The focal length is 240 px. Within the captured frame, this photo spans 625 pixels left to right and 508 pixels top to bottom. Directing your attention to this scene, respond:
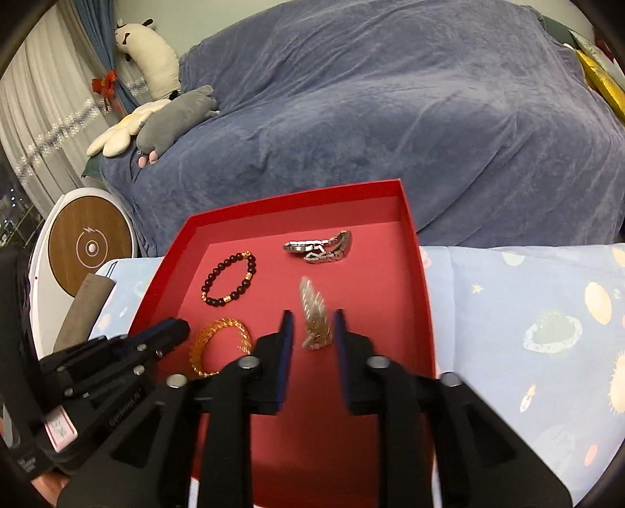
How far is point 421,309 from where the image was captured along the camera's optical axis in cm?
13.4

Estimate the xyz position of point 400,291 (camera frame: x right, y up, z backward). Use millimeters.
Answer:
(70, -30, -180)

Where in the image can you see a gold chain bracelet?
(220,326)

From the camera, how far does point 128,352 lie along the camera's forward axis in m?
0.11

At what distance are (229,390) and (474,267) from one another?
0.19 metres

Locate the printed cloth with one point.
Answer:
[527,296]

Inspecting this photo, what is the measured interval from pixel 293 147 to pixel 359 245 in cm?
45.2

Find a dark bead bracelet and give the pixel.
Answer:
(206,288)

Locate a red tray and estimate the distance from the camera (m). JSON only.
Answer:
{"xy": [296, 199], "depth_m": 0.227}

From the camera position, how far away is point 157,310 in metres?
0.20

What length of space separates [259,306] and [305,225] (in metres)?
0.09

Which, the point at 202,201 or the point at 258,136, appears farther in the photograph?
the point at 202,201

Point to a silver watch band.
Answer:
(320, 245)

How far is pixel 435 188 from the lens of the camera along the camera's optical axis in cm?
52.1

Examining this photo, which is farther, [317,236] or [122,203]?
[122,203]

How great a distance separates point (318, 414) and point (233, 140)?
705mm

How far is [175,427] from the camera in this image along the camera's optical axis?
44 millimetres

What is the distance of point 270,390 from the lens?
6.6 centimetres

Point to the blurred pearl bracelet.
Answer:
(314, 312)

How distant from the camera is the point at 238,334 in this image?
195 mm

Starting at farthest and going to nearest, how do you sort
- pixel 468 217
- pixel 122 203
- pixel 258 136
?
1. pixel 122 203
2. pixel 258 136
3. pixel 468 217

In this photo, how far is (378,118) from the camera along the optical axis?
0.49 metres

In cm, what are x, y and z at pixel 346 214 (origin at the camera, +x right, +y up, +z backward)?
(3.3, 3.8, -23.1)
